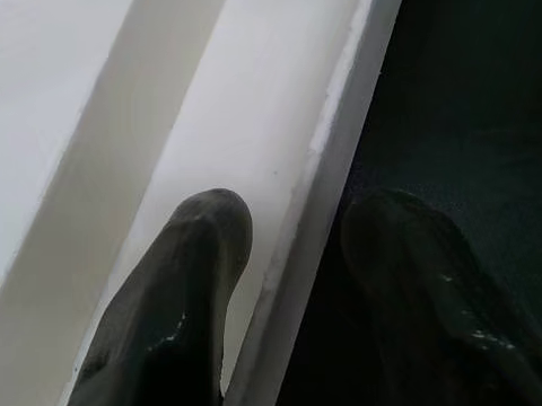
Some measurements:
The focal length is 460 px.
* **depth at point (146, 133):** 5.9 in
* **measured distance point (149, 263) to point (146, 133):** 3.6 in
* **camera-nearest of point (55, 31) and point (183, 140):** Point (183, 140)
